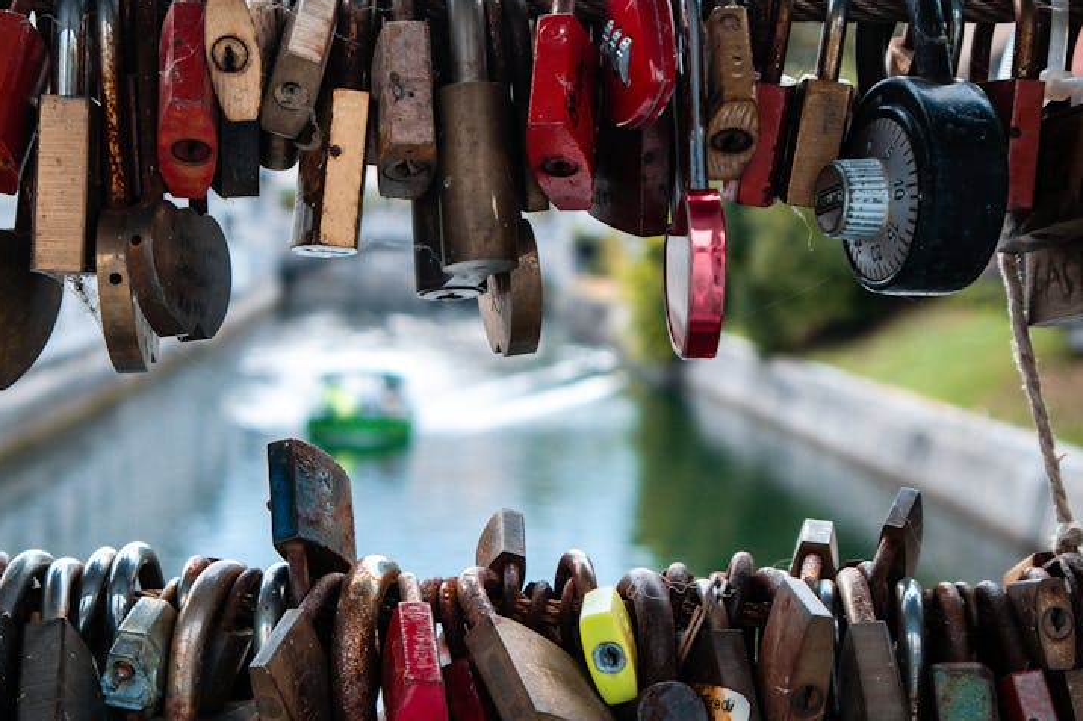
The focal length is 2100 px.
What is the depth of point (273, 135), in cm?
49.4
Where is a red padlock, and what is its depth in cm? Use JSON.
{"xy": [693, 206], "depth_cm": 47.9}
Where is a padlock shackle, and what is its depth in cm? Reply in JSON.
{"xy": [359, 667], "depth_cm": 49.0}
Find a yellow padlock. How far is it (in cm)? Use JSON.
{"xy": [610, 646], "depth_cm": 49.3}
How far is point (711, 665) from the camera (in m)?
0.50
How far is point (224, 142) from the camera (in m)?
0.50
